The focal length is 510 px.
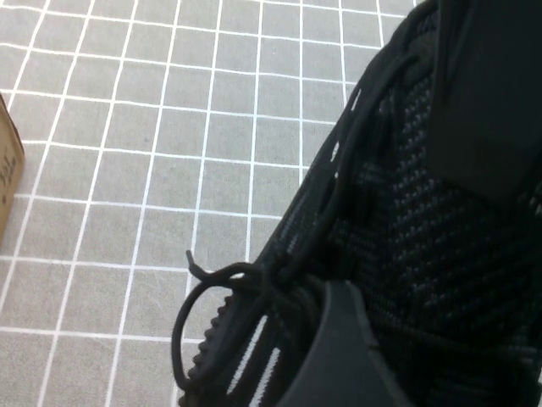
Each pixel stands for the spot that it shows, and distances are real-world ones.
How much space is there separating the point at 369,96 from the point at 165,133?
29.9cm

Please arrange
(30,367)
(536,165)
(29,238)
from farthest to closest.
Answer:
(29,238)
(30,367)
(536,165)

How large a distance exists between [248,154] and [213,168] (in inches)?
1.21

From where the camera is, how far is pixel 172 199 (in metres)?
0.383

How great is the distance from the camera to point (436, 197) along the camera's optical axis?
4.73 inches

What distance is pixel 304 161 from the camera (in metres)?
0.412

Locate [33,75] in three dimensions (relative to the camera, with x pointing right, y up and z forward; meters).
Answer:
(-0.193, 0.115, 0.427)

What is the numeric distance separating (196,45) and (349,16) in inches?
6.05

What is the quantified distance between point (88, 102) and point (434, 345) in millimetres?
370

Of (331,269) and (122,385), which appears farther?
(122,385)

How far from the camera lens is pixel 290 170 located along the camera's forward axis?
0.407 meters

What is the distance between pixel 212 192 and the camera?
390mm

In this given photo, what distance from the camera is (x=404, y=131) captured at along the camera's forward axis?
0.417 feet

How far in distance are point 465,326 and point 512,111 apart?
0.049 meters

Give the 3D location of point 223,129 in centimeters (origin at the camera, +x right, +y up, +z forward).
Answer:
(-3.7, 7.0, 42.0)

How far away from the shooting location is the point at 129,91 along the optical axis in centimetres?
42.9

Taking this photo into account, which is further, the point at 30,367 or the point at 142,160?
the point at 142,160

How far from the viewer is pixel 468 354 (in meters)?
0.123

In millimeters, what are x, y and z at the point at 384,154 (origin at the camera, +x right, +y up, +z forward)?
(30, 15, 132)

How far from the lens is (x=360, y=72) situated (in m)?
0.466

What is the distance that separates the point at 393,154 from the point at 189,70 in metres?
0.351

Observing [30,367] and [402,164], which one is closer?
[402,164]

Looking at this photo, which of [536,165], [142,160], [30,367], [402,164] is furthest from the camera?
[142,160]
